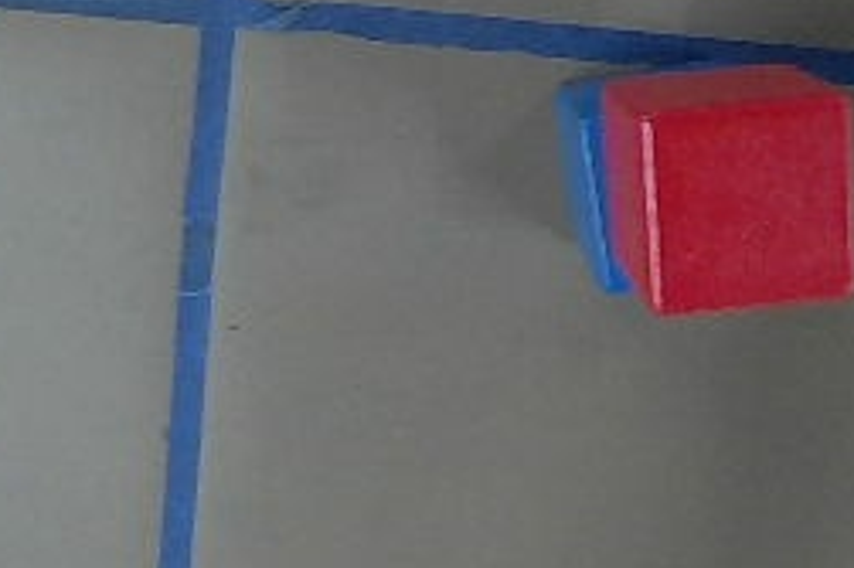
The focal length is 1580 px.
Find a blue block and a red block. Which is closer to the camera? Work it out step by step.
Blue block: at (580, 100), depth ≈ 42.8 cm
Red block: at (729, 164), depth ≈ 36.1 cm
Compare the depths: 36.1 < 42.8
Closer to the camera: red block
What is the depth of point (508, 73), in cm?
45.4
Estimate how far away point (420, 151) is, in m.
0.459
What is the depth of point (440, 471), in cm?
48.0
